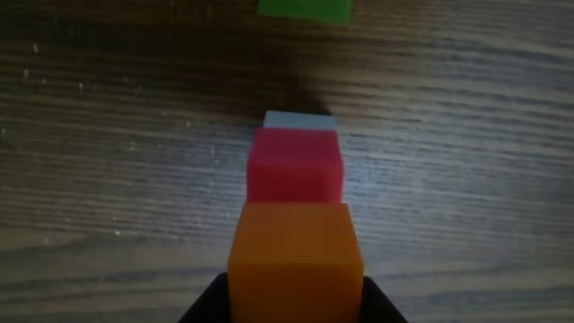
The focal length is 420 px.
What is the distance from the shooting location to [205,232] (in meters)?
0.180

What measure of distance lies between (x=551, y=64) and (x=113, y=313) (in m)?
0.211

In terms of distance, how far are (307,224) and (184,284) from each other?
116 mm

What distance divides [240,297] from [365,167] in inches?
3.73

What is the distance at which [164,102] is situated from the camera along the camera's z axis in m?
0.157

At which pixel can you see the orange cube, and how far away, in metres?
(297, 268), 0.081 metres

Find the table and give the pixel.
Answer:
(39, 106)

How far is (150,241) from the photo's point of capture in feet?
0.598

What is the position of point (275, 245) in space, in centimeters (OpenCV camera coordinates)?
(-0.2, 1.7, 8.7)

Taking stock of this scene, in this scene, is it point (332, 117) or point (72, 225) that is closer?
point (332, 117)

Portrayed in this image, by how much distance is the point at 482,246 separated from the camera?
17.9 cm

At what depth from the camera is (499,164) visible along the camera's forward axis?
0.537 ft

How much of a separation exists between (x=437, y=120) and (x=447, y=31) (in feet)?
0.106

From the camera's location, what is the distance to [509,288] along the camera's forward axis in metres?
0.188

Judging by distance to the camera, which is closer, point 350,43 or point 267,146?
point 267,146

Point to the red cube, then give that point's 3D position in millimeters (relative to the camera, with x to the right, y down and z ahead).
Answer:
[294,166], at (2, 1, 113)

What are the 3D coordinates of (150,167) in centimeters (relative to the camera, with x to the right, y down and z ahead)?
(-5.4, 0.2, 16.8)

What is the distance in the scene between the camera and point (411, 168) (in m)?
0.165

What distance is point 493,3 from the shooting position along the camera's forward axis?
0.140 m

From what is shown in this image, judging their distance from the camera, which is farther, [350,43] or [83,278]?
[83,278]
